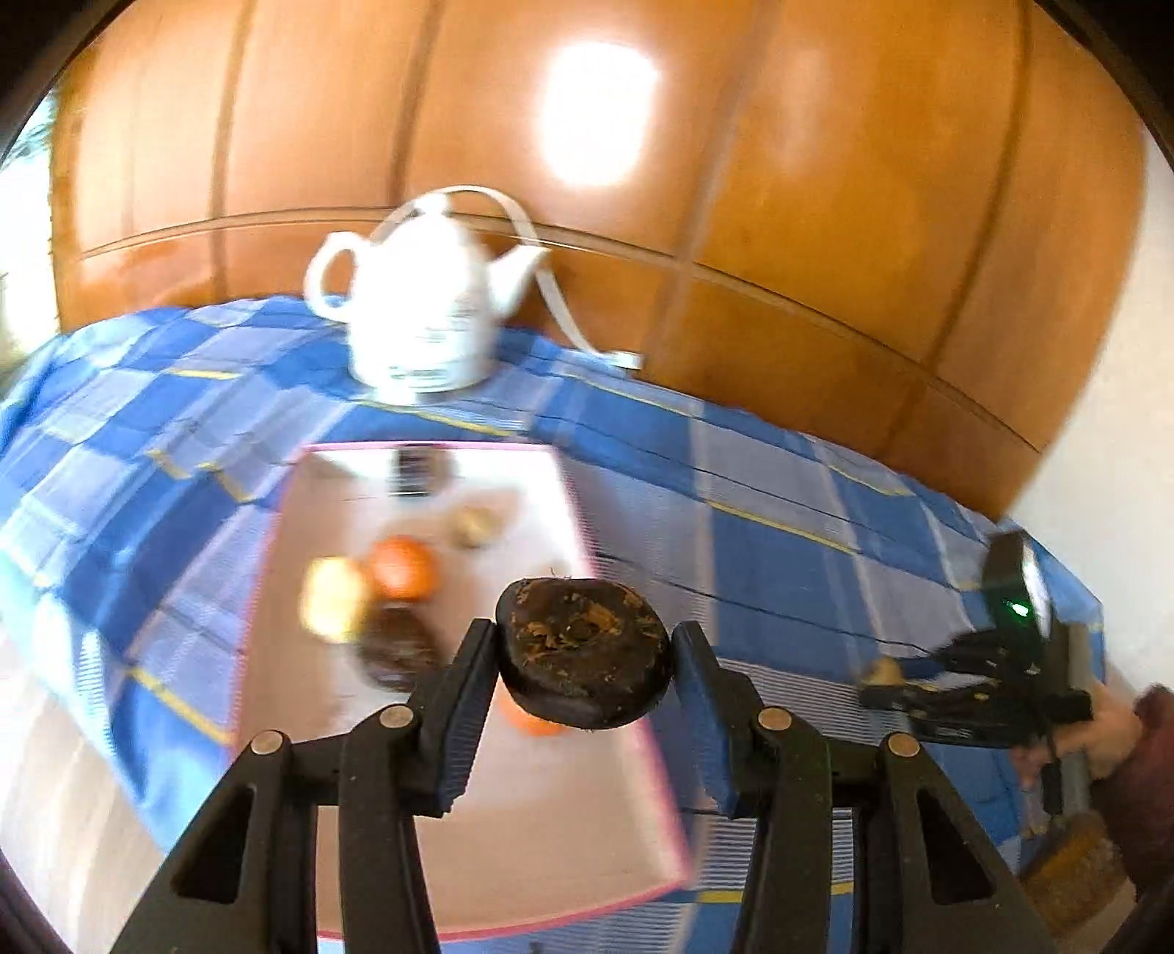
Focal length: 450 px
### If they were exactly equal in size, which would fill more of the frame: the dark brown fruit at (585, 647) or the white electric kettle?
The dark brown fruit

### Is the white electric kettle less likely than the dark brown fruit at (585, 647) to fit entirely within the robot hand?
Yes

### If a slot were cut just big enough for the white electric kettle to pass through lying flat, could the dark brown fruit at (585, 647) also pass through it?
Yes

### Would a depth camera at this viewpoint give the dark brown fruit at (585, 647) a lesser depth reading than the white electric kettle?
Yes

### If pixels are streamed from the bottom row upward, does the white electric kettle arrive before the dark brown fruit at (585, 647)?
No

